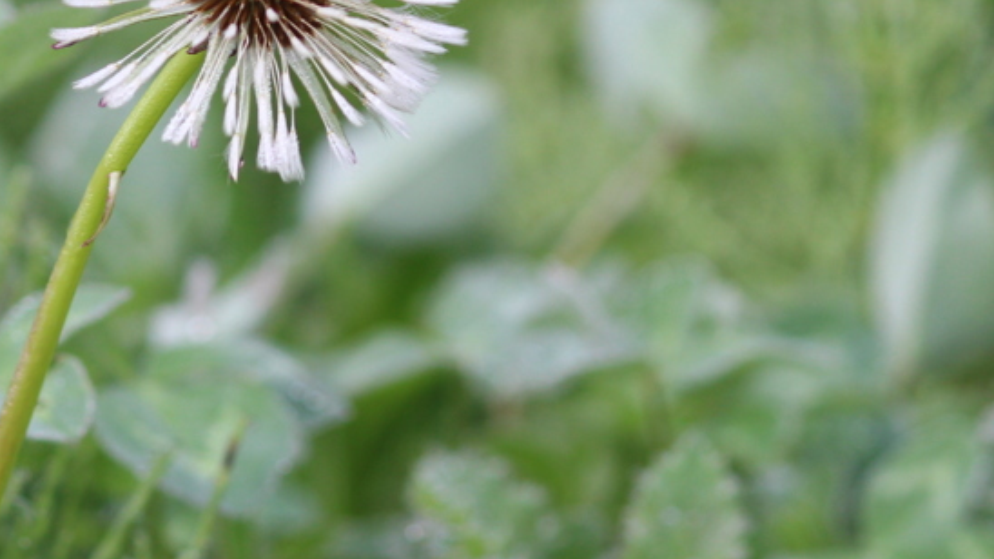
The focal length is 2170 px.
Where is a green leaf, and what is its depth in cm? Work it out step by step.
Location: (940, 260)
Edges: (935, 369), (945, 135)
Size in the image = sqrt((945 - 935)**2 + (369 - 135)**2) = 234 px
Real size ~ 3.3 cm
Depth = focal length * real size / size in the image = 2170 * 3.3 / 234 = 30.6 cm
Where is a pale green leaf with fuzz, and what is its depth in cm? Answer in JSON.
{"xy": [686, 554], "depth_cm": 25.3}
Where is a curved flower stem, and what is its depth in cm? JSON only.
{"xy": [31, 382], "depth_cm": 19.1}
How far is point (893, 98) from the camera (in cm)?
31.9
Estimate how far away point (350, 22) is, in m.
0.194
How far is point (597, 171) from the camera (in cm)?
37.3
